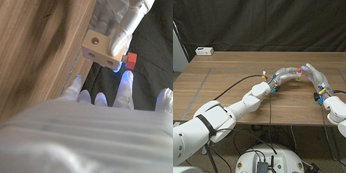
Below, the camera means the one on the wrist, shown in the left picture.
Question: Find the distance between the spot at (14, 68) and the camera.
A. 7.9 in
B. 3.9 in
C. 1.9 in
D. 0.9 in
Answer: A

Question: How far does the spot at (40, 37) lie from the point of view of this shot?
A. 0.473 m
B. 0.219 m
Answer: B

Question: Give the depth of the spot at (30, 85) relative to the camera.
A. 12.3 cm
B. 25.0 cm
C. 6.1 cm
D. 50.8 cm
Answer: B

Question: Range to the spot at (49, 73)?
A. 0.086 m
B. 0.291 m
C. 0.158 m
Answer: B

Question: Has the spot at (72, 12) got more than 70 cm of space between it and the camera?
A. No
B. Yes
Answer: A

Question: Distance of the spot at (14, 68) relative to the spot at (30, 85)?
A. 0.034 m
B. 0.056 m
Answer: B

